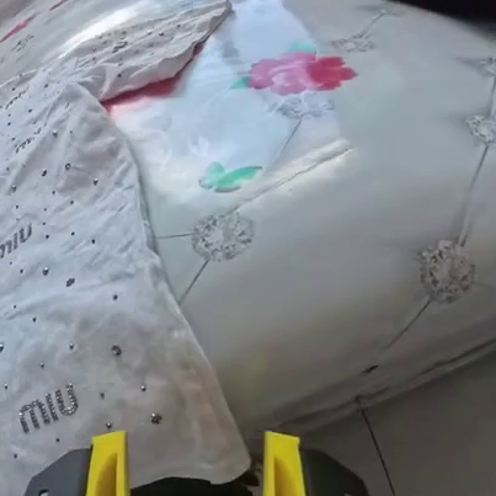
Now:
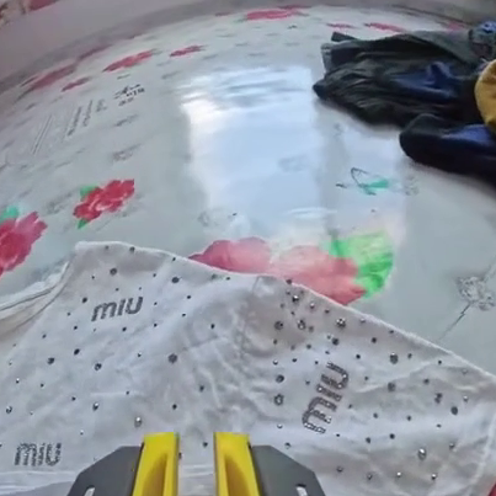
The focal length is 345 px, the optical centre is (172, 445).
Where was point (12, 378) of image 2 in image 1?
out of view
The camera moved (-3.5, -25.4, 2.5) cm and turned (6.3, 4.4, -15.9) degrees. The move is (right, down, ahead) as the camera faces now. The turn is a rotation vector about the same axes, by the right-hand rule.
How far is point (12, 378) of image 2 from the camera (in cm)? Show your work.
Match in image 1: out of view, so can't triangulate
Estimated depth ≈ 28.9 cm
